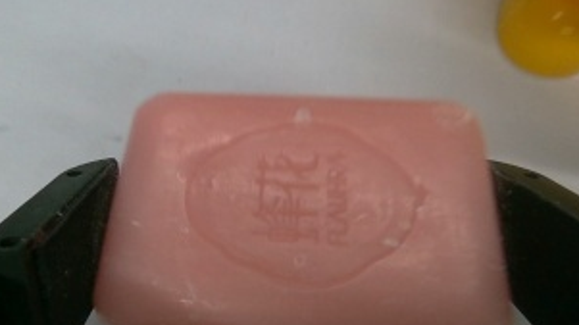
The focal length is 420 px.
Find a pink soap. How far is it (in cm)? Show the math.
Location: (302, 243)
Opposite edges: (109, 220), (499, 235)
Size in the image = sqrt((499 - 109)^2 + (235 - 220)^2) = 390 px
Physical size ≈ 7.0 cm
Depth = focal length * physical size / size in the image = 420 * 7.0 / 390 = 7.5 cm
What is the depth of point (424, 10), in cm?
13.5
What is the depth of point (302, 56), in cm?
13.0
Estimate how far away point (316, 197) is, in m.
0.07
